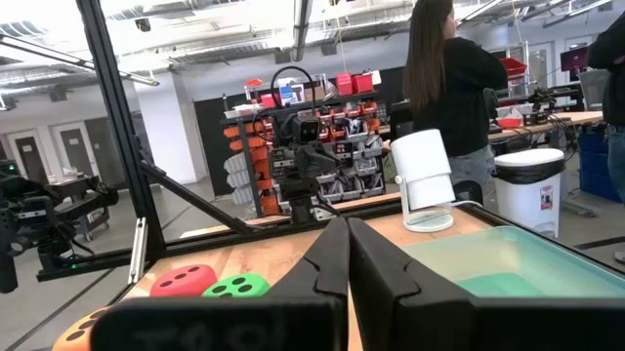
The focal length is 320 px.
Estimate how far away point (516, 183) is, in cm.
193.5
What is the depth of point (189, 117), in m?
4.935
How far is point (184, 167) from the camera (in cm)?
496.6
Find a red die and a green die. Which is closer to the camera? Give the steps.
Red die: at (187, 281), depth ≈ 42.6 cm
Green die: at (244, 286), depth ≈ 38.4 cm
Depths: 38.4 < 42.6
Closer to the camera: green die
